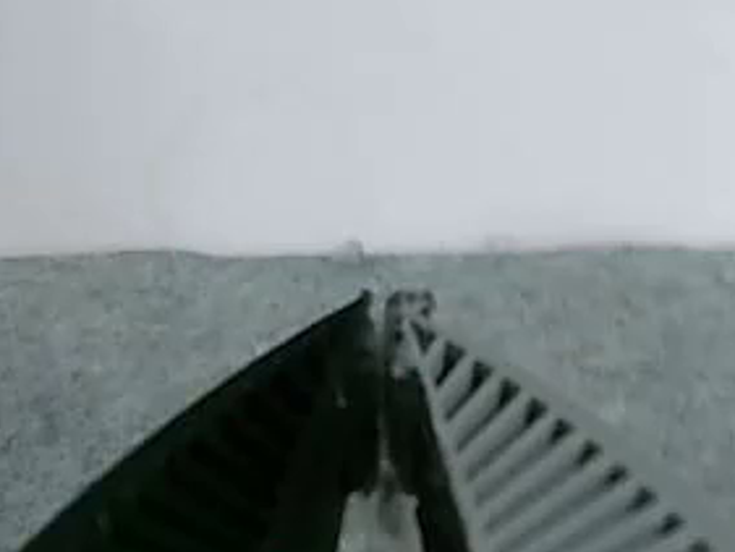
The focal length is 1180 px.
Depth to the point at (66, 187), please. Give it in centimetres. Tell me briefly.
47.8cm or so.
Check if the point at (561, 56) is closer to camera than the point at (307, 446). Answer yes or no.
No.
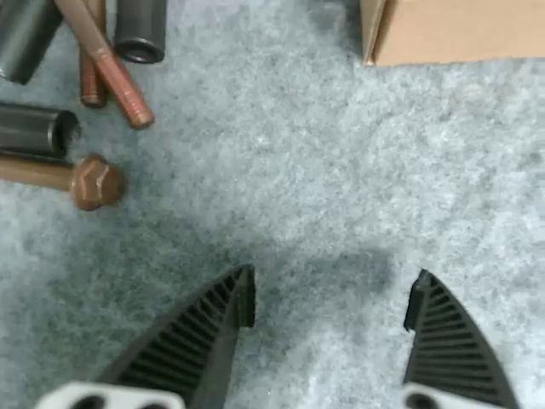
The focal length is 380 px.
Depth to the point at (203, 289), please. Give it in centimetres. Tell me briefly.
10.7cm or so.
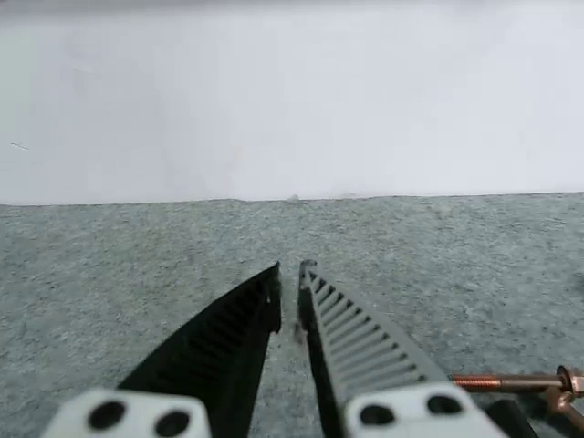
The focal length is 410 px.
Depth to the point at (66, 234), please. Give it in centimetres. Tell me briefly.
40.4cm or so.
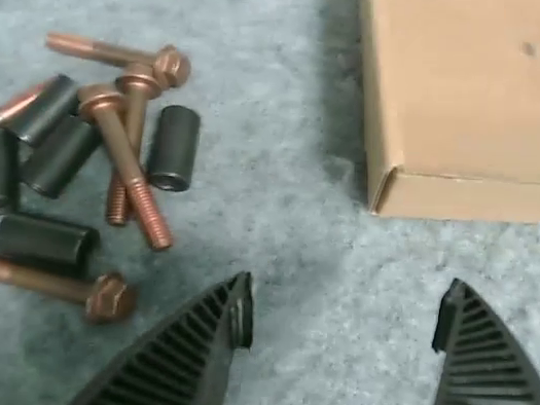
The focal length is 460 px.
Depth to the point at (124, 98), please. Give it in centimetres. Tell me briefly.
20.2cm or so.
